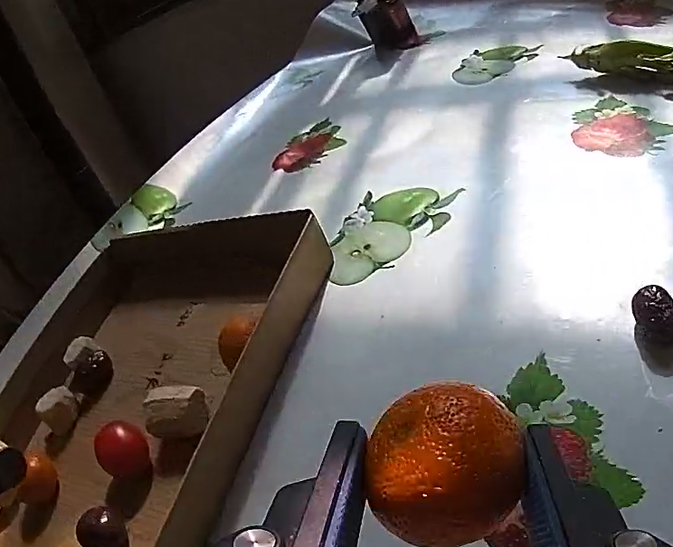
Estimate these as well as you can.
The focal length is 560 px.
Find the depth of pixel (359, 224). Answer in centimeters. It's 36.6 cm away.
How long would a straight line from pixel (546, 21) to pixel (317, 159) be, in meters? roughly 0.312 m
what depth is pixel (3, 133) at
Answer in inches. The depth is 67.7 in.
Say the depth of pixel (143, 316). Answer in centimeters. Approximately 38.4 cm.
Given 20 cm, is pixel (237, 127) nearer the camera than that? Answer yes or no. No.
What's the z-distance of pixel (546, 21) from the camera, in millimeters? Maybe 536 mm.
